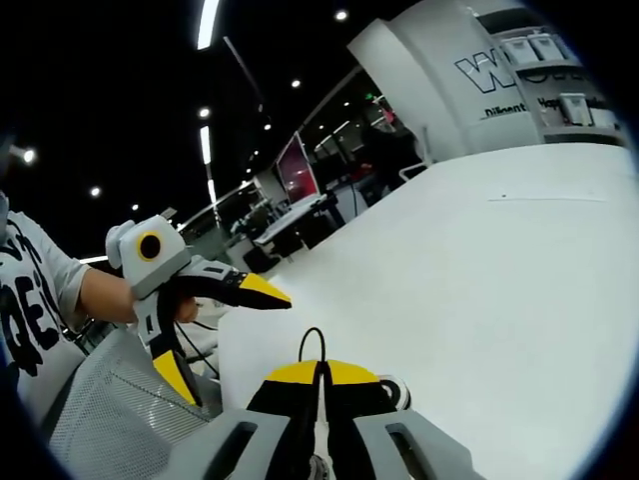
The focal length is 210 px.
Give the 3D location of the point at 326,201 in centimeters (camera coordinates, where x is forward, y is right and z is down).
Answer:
(70.0, 1.9, -18.4)

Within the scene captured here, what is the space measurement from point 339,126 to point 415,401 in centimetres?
431.0

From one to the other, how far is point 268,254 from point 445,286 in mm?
3450

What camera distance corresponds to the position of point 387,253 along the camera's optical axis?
0.368 meters

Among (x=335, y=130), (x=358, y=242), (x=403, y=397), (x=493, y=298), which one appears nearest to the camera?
(x=403, y=397)

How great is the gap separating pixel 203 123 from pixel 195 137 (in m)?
0.308

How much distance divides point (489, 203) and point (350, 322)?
13.78 inches

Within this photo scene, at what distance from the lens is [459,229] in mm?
299

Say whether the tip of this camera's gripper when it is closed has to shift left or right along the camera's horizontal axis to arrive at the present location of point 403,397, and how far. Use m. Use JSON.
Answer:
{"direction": "right", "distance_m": 0.055}

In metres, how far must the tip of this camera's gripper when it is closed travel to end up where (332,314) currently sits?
0.170

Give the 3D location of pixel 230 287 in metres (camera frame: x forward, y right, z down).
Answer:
(0.179, -0.083, 0.029)

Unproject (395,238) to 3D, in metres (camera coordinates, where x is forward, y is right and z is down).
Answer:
(0.407, 0.150, -0.035)

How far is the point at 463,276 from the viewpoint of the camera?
8.30 inches

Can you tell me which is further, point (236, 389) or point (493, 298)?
point (236, 389)

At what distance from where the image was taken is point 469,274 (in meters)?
0.207

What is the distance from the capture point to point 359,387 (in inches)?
2.88

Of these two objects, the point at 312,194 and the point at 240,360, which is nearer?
the point at 240,360

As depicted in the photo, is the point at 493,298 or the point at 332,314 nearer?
the point at 493,298

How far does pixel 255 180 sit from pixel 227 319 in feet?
16.018

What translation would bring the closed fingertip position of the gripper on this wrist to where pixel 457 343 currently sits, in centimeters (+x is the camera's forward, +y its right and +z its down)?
(2.1, 11.6, 1.6)

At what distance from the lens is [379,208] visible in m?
0.668

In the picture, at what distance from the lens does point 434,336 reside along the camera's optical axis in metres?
0.170

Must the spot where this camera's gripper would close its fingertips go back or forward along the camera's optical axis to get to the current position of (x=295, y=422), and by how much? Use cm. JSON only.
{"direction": "back", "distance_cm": 7.4}

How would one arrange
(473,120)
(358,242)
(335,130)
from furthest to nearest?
(335,130) → (473,120) → (358,242)

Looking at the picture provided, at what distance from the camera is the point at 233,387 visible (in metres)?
0.239

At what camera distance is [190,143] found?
7.967 feet
